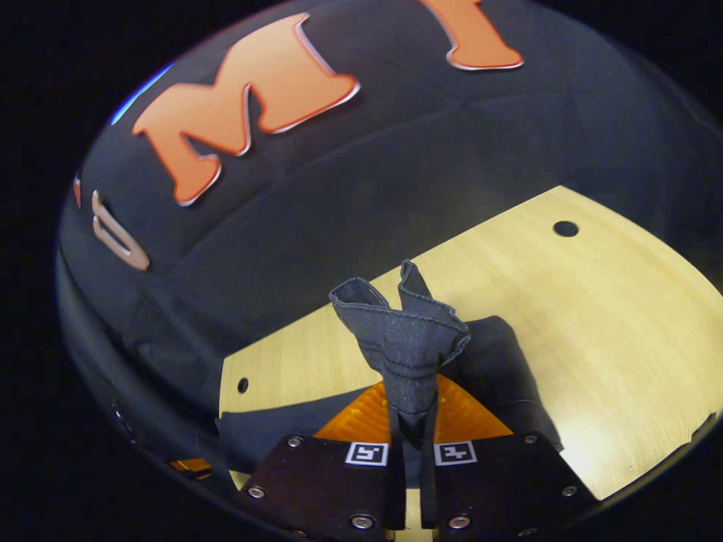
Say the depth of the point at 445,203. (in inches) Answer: 16.0
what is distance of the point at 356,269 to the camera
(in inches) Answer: 18.7
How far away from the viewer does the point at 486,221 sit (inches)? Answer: 18.5
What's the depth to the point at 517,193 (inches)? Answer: 16.1
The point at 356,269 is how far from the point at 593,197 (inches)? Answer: 24.0
